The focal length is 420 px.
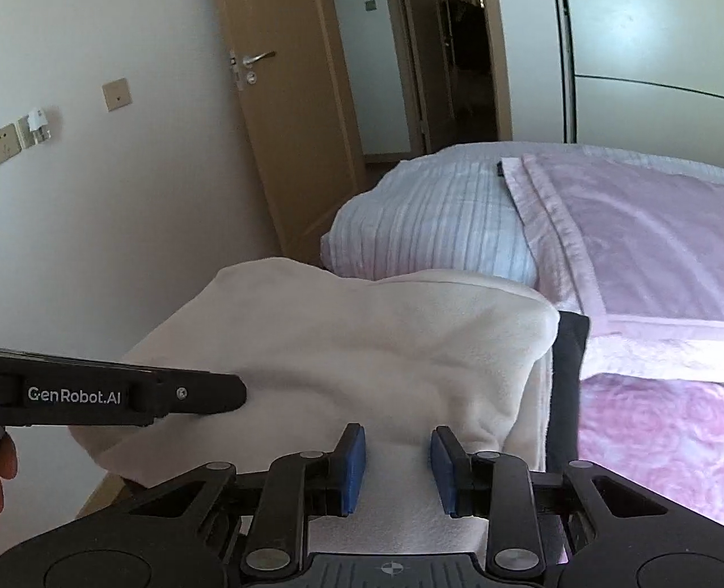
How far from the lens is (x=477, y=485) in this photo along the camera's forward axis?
0.088m

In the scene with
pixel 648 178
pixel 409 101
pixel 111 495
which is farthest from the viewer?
pixel 409 101

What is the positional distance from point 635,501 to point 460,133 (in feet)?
12.950

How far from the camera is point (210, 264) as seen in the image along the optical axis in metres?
1.487

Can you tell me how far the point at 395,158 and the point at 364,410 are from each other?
336.3 cm

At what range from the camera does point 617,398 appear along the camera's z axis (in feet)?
1.425

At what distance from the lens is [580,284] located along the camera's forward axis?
17.83 inches

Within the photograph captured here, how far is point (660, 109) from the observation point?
1.462 metres

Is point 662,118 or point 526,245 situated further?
point 662,118

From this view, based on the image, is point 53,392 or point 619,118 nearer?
point 53,392

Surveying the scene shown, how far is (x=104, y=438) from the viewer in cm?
16.8

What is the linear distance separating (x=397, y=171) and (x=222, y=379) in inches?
34.25

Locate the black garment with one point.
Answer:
(566, 392)

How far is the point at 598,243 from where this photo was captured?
468 mm

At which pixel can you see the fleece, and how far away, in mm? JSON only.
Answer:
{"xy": [348, 352], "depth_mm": 169}

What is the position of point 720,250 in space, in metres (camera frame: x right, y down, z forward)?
(0.476, -0.074, 0.412)

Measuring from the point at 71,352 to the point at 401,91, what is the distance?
2.842 meters

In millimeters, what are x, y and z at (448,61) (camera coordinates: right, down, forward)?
(756, -2183, 3430)

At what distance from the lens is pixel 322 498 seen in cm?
9.0
